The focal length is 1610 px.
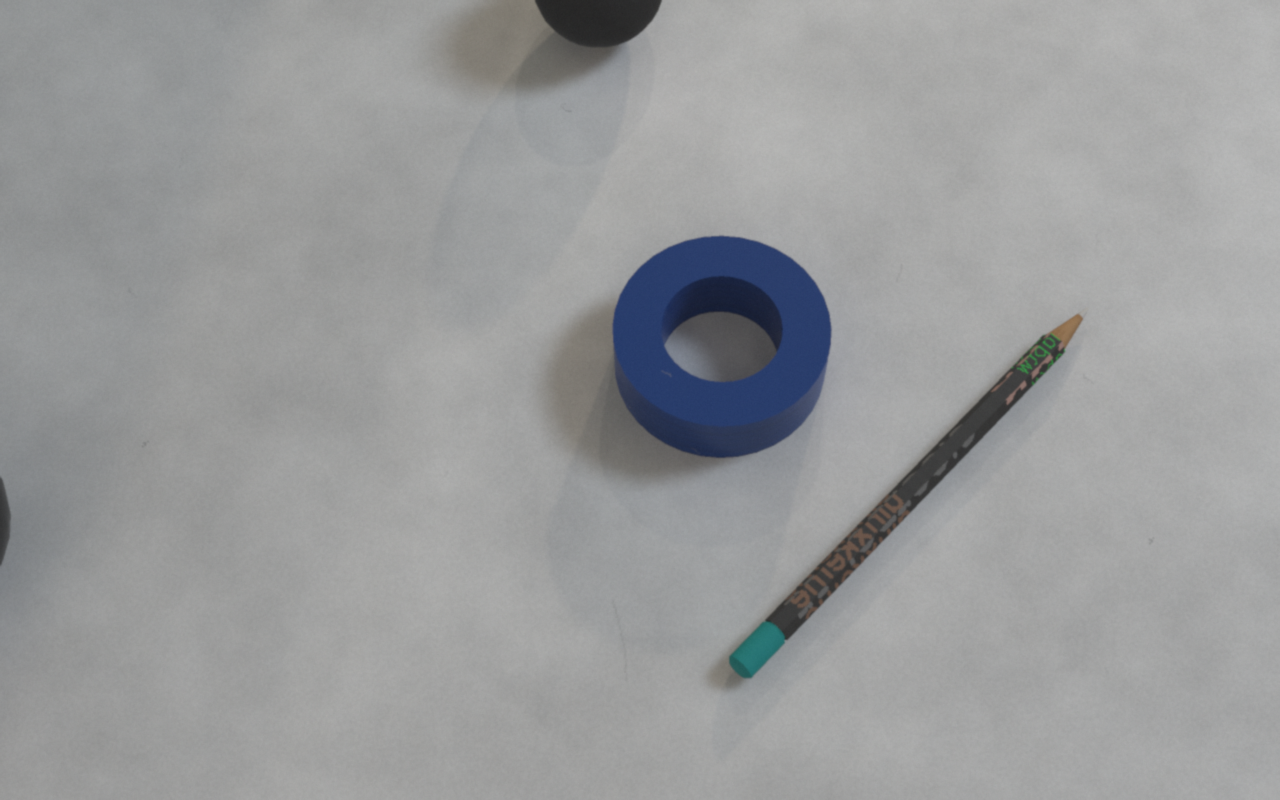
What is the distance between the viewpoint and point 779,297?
1.397 ft

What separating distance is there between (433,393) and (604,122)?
0.10 m

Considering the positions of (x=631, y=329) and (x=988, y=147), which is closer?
(x=631, y=329)

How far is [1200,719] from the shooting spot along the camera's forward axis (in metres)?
0.39

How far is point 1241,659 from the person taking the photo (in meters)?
0.40

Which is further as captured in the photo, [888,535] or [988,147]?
[988,147]

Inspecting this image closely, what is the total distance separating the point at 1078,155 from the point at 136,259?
273 mm

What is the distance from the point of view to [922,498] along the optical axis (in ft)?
1.36

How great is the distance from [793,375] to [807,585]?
5.5 cm

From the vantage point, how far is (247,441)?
43.0 cm

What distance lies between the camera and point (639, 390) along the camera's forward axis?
1.358 feet

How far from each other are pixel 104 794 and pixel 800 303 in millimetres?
213

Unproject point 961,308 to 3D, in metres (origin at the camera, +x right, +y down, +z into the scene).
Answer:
(0.089, -0.025, 0.445)

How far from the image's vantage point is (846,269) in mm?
452

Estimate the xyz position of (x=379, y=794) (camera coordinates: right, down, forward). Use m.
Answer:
(-0.063, 0.095, 0.386)

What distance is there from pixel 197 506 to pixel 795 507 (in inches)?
6.17

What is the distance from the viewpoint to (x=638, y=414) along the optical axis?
0.43m

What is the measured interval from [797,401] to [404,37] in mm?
177

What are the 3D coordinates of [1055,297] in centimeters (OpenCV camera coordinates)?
(11.6, -2.9, 44.7)

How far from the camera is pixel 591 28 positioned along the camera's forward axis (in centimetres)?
46.5
